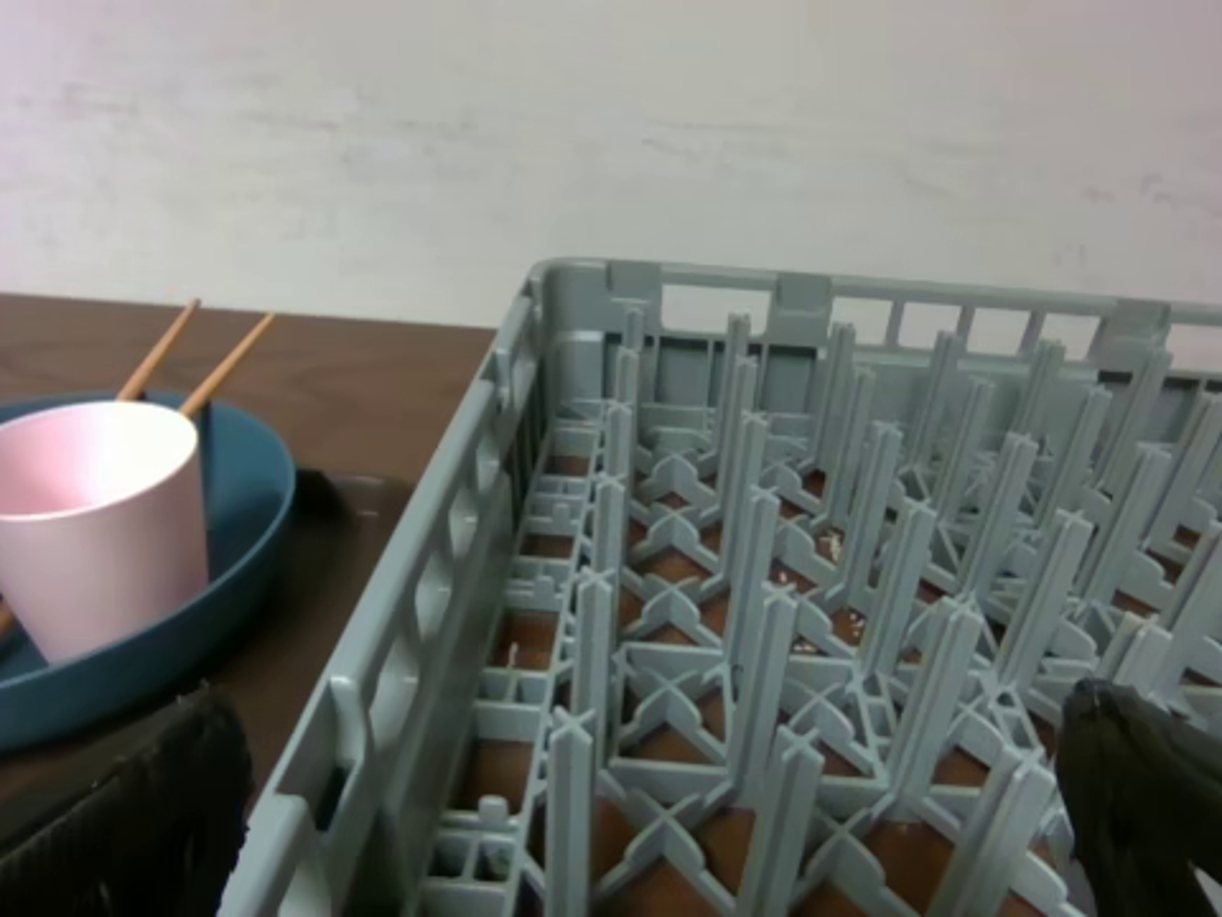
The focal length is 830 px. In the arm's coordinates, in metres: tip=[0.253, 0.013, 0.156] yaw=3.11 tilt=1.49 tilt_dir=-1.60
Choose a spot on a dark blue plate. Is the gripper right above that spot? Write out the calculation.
Dark blue plate: at (26, 701)
Where the gripper would land: below the image
Offset right in the image ~ -0.183 m
Offset up in the image ~ 0.112 m
Image right, in the arm's axes = (cos(yaw), sin(yaw)) = (cos(3.11), sin(3.11)) = (-1.000, 0.032)
Image up, in the arm's axes = (-sin(yaw), cos(yaw)) = (-0.032, -1.000)
Move = offset right * image right + offset up * image up = -0.183 * (-1.000, 0.032) + 0.112 * (-0.032, -1.000) = (0.179, -0.118) m
New position = tip + move = (0.253, 0.013) + (0.179, -0.118) = (0.432, -0.105) m
Length of the move = sqrt(0.179**2 + (-0.118)**2) = 0.214 m
Lined up (within 0.02 m)? 0.214 >= 0.02, so no
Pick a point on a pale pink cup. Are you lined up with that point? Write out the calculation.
Pale pink cup: at (67, 487)
Where the gripper would land: below the image
Offset right in the image ~ -0.208 m
Offset up in the image ~ 0.190 m
Image right, in the arm's axes = (cos(yaw), sin(yaw)) = (cos(3.11), sin(3.11)) = (-1.000, 0.032)
Image up, in the arm's axes = (-sin(yaw), cos(yaw)) = (-0.032, -1.000)
Move = offset right * image right + offset up * image up = -0.208 * (-1.000, 0.032) + 0.190 * (-0.032, -1.000) = (0.202, -0.197) m
New position = tip + move = (0.253, 0.013) + (0.202, -0.197) = (0.455, -0.184) m
Length of the move = sqrt(0.202**2 + (-0.197)**2) = 0.282 m
Lined up (within 0.02 m)? 0.282 >= 0.02, so no
